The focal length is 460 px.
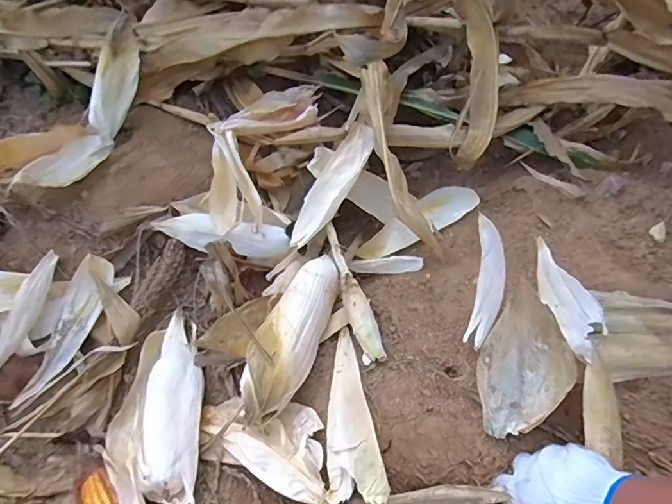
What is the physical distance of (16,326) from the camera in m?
0.644

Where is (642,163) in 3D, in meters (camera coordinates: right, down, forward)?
(0.493, -0.142, 0.738)

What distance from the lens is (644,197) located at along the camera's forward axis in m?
0.653

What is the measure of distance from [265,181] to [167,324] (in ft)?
0.962

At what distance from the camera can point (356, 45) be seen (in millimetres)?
694

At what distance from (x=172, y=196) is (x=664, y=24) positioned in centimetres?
80.3

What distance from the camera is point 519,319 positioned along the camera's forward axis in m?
0.536

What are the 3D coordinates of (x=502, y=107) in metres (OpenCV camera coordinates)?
(0.293, -0.255, 0.809)

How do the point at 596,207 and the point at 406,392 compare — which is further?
the point at 596,207

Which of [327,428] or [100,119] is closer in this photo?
[327,428]

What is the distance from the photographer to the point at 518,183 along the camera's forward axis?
2.414ft

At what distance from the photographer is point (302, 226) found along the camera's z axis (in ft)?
2.329

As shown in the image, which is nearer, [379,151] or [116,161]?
[379,151]

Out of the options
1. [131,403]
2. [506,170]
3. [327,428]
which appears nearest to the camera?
[327,428]

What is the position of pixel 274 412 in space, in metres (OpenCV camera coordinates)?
(-0.075, 0.194, 0.555)

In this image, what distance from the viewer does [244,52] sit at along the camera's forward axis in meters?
0.894

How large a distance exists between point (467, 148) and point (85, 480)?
66.4 centimetres

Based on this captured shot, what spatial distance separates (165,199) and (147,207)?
0.045 metres

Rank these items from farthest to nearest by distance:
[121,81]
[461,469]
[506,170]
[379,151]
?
[121,81] > [506,170] > [379,151] > [461,469]

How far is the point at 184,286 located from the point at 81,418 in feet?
0.779

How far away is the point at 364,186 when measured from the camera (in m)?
0.762

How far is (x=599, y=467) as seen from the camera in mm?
412

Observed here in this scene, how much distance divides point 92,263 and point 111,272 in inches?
1.14
